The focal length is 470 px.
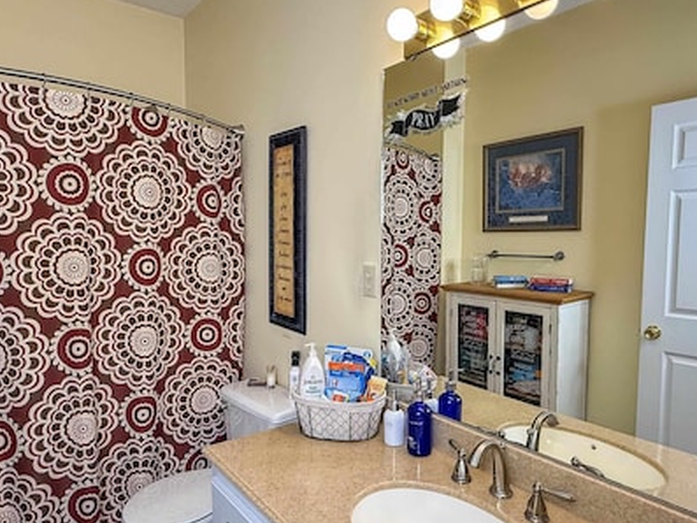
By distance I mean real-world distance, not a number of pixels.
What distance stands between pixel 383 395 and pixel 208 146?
1451 millimetres

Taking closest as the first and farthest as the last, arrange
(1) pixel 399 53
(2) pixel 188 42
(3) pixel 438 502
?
(3) pixel 438 502
(1) pixel 399 53
(2) pixel 188 42

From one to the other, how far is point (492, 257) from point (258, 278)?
51.6 inches

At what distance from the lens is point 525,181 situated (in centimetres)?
112

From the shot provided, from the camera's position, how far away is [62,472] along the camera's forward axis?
1.93 metres

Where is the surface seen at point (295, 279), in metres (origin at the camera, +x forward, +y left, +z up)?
(1.94, 0.22, -0.08)

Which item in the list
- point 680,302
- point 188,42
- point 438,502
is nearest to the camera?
point 680,302

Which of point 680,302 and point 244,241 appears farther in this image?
point 244,241

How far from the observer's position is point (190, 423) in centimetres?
222

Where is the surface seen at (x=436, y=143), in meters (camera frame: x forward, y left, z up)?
(1.37, -0.26, 0.34)

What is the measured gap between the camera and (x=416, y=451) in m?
1.26

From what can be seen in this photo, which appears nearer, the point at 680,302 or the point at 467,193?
the point at 680,302

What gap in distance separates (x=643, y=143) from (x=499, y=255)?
0.40 meters

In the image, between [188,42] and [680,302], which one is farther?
[188,42]

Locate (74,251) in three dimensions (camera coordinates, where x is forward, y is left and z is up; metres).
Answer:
(1.92, 1.12, 0.04)

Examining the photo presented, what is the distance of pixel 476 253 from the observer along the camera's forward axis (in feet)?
4.08

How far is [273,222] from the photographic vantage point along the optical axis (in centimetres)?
210

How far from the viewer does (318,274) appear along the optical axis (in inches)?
72.0

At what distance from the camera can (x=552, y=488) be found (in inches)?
40.2

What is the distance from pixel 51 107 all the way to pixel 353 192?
1.23 m

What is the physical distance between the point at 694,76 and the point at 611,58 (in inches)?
6.8

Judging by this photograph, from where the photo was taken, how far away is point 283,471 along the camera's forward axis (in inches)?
46.4

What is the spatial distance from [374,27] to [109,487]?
2.16 metres
